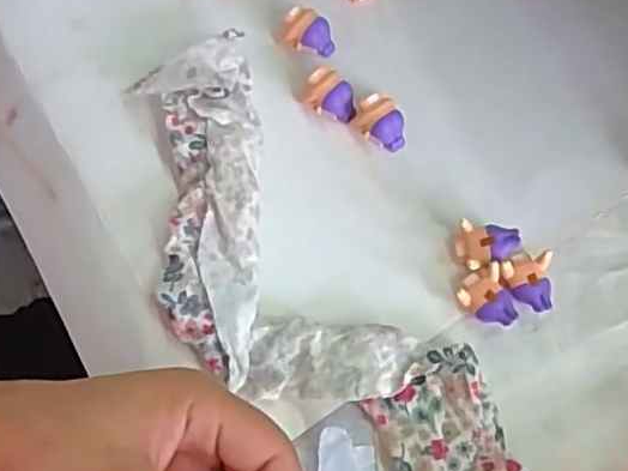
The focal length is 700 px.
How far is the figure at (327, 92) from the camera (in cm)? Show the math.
Edge pixels: (303, 92), (356, 112)
Actual size ≈ 3.1 cm
Size in pixels = √((356 - 303)² + (112 - 92)²) = 57 px
Distance = focal length · actual size / size in pixels = 700 · 3.1 / 57 = 38.1 cm
